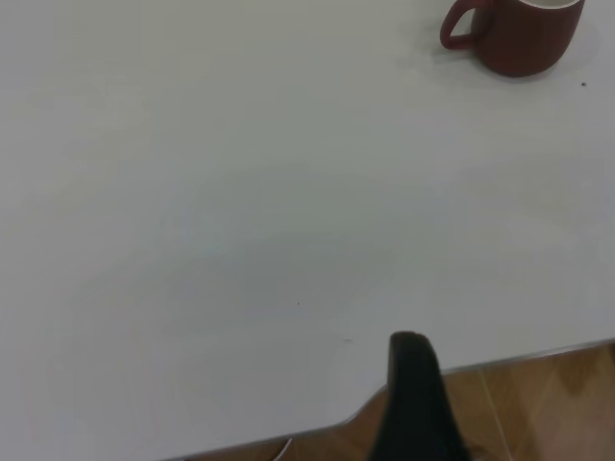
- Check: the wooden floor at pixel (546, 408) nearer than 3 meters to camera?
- yes
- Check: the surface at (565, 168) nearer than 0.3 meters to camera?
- no
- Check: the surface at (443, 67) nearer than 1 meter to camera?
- yes
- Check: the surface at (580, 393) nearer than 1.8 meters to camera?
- yes
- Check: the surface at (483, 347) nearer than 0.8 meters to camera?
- yes
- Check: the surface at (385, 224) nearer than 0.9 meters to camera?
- yes
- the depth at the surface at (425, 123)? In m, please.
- about 0.569 meters
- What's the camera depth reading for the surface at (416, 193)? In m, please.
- about 0.537 meters
